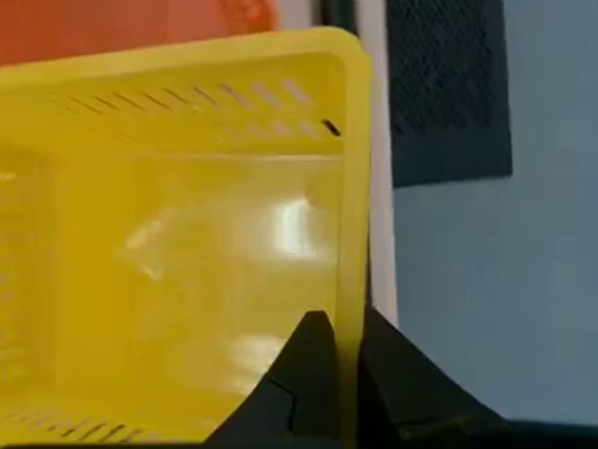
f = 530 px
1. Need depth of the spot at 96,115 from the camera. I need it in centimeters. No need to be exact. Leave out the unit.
14
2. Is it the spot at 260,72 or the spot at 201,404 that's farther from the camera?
spot at 201,404
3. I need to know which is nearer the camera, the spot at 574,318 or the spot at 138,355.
spot at 138,355
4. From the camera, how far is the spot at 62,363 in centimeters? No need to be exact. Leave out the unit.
19
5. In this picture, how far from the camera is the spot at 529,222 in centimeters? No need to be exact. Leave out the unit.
138
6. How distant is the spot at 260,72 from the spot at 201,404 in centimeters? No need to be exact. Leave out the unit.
11
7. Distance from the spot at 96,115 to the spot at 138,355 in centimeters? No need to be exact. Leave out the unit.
8
